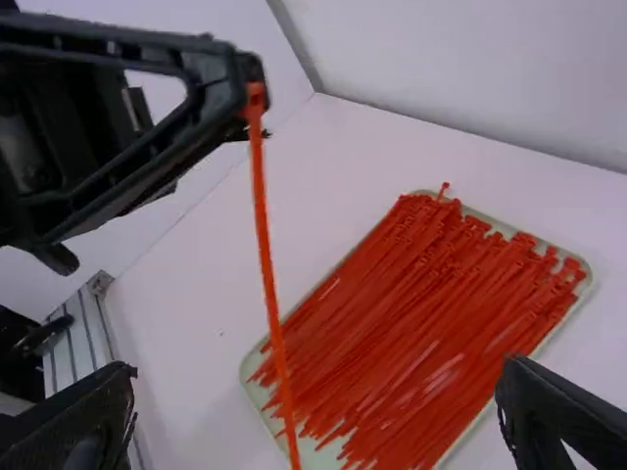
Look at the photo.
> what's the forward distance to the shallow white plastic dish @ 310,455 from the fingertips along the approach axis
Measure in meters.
about 0.201m
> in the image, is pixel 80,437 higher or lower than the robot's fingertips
lower
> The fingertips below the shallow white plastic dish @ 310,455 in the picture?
no
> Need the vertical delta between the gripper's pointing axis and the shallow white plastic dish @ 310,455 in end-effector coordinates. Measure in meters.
down: 0.321m
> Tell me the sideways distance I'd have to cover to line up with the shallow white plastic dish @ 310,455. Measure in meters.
left: 0.007m
